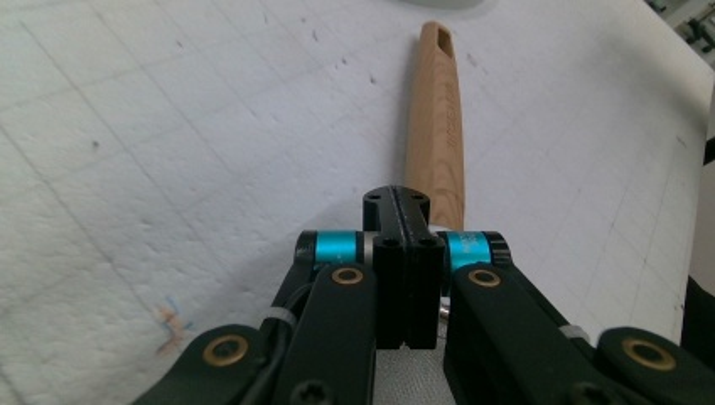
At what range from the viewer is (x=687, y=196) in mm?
240

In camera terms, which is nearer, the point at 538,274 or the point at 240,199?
the point at 240,199

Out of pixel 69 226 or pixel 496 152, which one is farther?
pixel 496 152

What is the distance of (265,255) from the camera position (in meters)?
0.106

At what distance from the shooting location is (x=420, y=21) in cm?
19.8

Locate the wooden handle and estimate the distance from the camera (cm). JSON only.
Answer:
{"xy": [437, 118], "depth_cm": 13.9}

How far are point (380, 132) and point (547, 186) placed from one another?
0.092 metres

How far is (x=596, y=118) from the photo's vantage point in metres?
0.235

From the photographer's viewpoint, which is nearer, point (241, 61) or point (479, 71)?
point (241, 61)

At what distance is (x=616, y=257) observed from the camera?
177 millimetres

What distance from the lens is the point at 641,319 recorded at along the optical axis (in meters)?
0.164

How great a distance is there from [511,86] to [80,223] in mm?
208

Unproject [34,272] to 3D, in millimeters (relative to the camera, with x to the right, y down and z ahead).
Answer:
(-73, 16, 82)

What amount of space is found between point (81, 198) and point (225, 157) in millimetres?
38

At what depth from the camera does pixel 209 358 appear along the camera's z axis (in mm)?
53

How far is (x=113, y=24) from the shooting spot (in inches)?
4.68

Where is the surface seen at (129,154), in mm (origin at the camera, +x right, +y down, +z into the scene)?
(-64, -14, 102)

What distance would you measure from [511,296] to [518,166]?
0.127m
